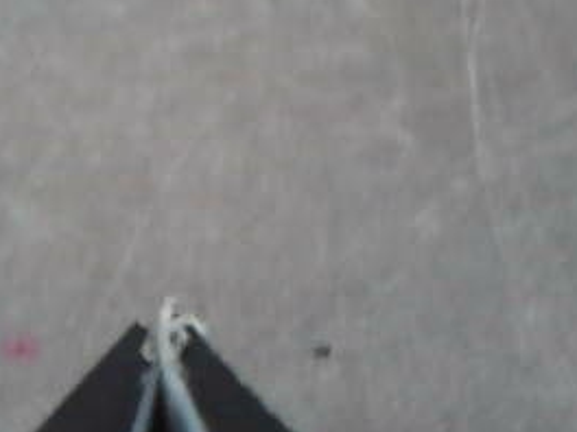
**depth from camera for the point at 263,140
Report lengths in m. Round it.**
About 0.39 m from the camera.

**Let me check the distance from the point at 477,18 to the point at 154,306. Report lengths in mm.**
Somewhere around 246 mm.

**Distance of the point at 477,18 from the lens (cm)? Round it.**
The camera is 48 cm from the point at 477,18.

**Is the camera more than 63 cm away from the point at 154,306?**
No

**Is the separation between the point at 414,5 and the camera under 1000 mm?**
Yes

